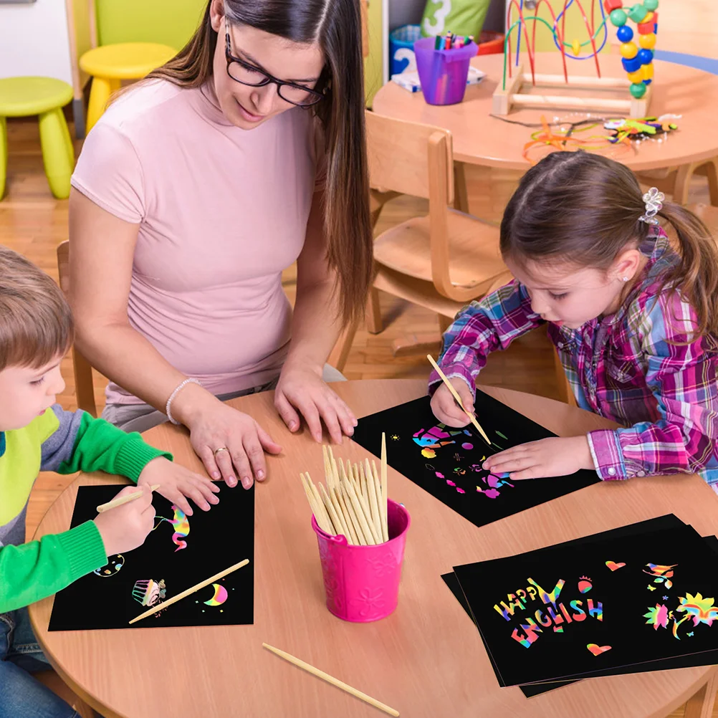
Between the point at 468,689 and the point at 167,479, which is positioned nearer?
the point at 468,689

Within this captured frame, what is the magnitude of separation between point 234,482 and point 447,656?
1.31ft

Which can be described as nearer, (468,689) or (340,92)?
(468,689)

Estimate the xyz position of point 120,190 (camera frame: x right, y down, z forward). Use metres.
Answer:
(-0.35, -0.25, 1.34)

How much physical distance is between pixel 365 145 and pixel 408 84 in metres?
1.53

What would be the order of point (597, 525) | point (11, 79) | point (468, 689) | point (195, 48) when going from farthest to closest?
point (11, 79) > point (195, 48) > point (597, 525) > point (468, 689)

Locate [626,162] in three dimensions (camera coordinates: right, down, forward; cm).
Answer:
(66, -49, 225)

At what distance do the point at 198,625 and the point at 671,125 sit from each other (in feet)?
6.68

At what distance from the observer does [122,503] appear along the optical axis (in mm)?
1066

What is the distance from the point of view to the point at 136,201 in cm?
137

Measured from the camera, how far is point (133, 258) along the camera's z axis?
1455 mm

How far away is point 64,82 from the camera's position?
4078mm

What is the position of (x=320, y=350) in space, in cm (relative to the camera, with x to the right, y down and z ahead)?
(-7, -2, 155)

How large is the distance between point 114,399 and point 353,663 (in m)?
0.79

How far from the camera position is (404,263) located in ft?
7.95

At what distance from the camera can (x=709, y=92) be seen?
276cm

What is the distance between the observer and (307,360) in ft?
4.92

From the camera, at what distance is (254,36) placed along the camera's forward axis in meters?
1.21

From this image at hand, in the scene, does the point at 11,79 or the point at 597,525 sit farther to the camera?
the point at 11,79

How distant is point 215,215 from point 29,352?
485mm

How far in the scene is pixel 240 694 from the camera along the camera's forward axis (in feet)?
3.01

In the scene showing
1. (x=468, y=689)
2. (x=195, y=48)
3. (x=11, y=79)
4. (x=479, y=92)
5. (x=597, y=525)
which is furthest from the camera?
(x=11, y=79)

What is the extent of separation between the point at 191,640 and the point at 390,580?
22 cm
